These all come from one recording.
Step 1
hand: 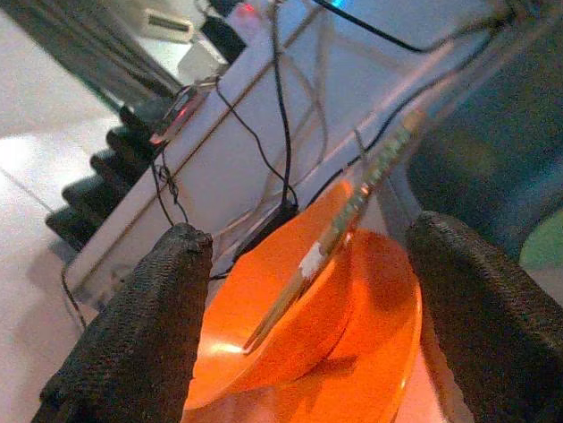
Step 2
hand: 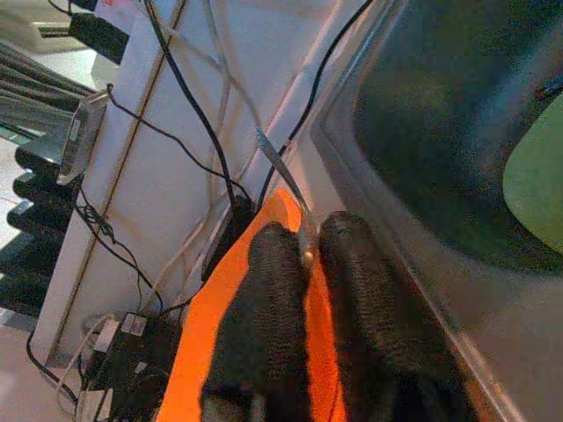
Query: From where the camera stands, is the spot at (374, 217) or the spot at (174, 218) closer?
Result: spot at (374, 217)
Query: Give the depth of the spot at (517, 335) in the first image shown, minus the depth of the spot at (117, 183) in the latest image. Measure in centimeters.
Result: -43.8
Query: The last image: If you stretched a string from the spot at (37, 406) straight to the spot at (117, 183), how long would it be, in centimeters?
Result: 43.8
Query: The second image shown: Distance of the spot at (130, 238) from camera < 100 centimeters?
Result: yep
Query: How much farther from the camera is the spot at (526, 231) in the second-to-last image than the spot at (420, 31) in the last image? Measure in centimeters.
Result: 5.5
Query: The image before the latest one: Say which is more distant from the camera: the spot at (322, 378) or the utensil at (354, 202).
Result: spot at (322, 378)
